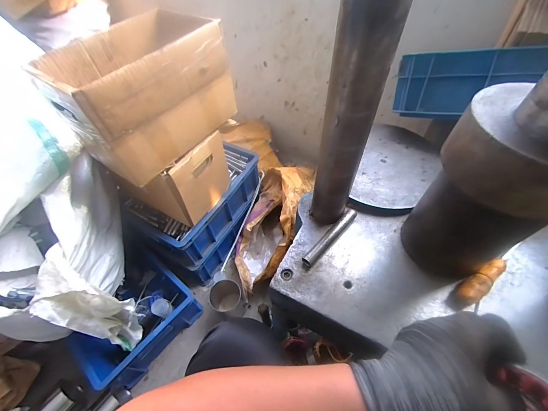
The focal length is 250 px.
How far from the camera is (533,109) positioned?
248 mm

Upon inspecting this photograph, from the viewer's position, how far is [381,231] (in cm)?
48.2

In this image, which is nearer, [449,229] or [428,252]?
[449,229]

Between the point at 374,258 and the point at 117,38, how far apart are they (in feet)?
2.160

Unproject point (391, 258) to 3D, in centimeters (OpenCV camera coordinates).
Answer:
(20.5, 9.4, 44.9)

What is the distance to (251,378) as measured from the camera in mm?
263

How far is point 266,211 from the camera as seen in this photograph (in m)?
0.878

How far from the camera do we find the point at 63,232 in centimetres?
45.5

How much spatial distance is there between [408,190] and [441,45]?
457mm

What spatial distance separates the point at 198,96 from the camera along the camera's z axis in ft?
1.671

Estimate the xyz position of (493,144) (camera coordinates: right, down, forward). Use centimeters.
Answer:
(21.3, -6.0, 25.2)

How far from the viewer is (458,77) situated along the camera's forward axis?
1.647ft

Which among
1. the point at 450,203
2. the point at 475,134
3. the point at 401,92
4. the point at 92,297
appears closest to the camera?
the point at 475,134

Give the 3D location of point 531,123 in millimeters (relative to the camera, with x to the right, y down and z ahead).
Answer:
(248, -79, 250)

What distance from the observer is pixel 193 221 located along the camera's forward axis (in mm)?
670

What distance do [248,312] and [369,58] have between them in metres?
0.777

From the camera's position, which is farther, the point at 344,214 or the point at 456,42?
the point at 456,42

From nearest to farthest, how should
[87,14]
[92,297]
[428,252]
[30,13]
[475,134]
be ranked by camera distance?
[475,134] < [428,252] < [92,297] < [30,13] < [87,14]

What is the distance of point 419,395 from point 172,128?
52.5cm

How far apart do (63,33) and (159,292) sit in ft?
3.282

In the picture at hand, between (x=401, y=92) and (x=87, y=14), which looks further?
(x=87, y=14)

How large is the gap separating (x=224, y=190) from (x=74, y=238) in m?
0.376

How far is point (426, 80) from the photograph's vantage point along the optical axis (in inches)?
20.56
